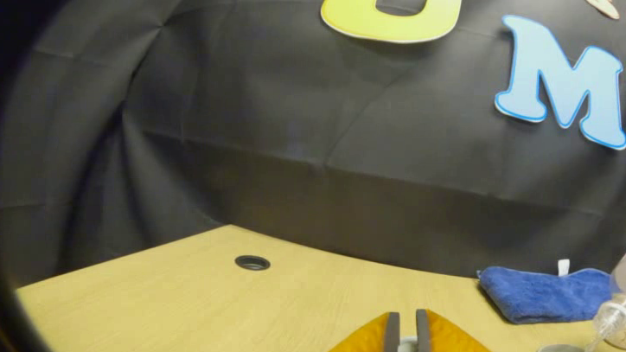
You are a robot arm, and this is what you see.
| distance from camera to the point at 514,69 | 0.441 m. |
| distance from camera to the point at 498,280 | 0.353 m. |
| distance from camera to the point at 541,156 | 0.420 m. |
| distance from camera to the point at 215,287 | 0.333 m. |
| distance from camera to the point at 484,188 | 0.456 m. |
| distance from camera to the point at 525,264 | 0.423 m. |
